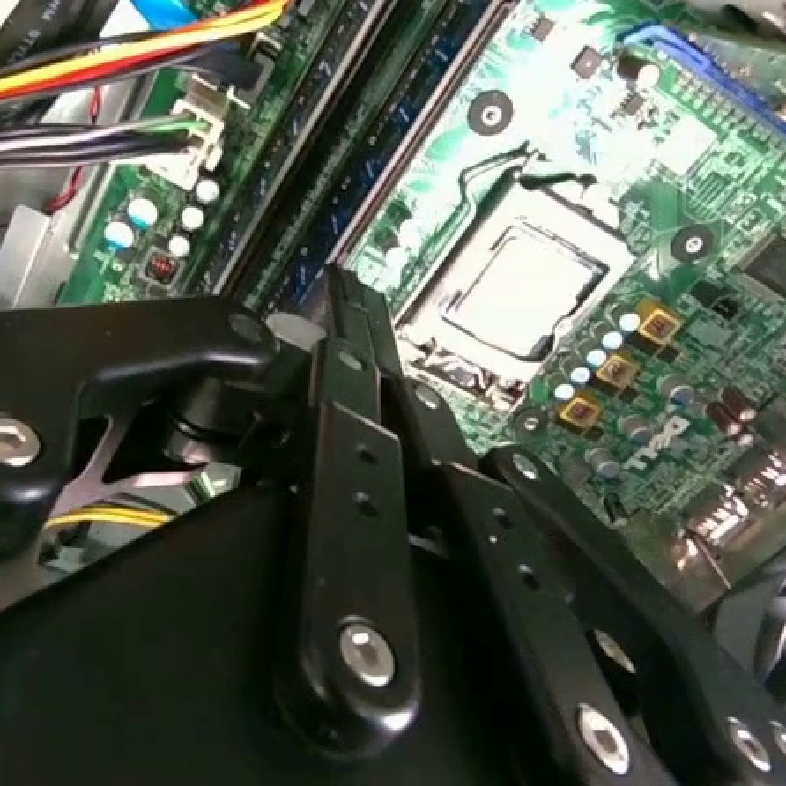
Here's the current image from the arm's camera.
**Quick one: is the processor socket at (534, 261) under 5 inches wide?**
yes

**Looking at this photo, what's the depth of the processor socket at (534, 261)? Round it.**
8 inches

